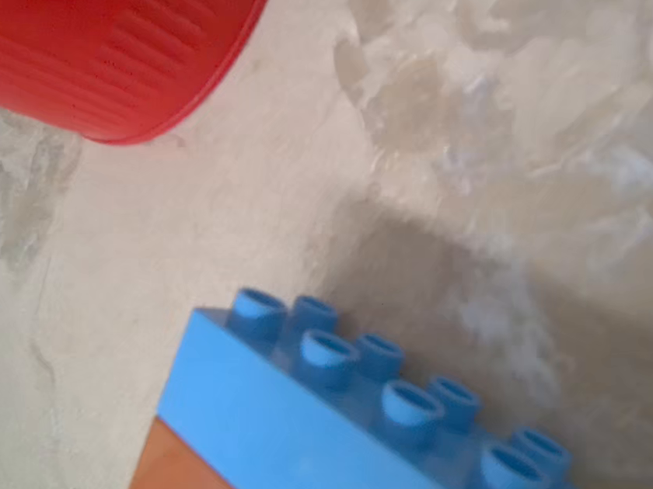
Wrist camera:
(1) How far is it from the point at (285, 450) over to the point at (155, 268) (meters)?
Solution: It's about 0.086 meters.
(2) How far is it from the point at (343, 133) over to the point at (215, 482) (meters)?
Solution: It's about 0.072 meters.
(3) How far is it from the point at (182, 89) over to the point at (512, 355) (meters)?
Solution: It's about 0.101 meters.
